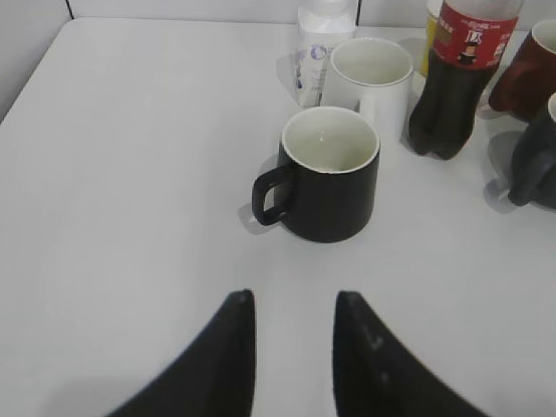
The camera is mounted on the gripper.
If the screen darkens row by row starting at the bottom, which of the cup or the cola bottle at (481, 6) goes dark first? Answer in JSON.
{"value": "the cup"}
If this image were shown on a transparent display and viewed from its back, is the cup to the left or right of the cola bottle at (481, 6)? Answer in JSON.
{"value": "right"}
A person stands opposite the camera, facing it. Is 'reach right from the cup' the right advice for getting the cola bottle at (481, 6)? Answer in JSON.
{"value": "no"}
In pixel coordinates with the origin at the top-left and y increasing downward, which has the larger y value: the cup or the cola bottle at (481, 6)? Answer in JSON.
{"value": "the cup"}
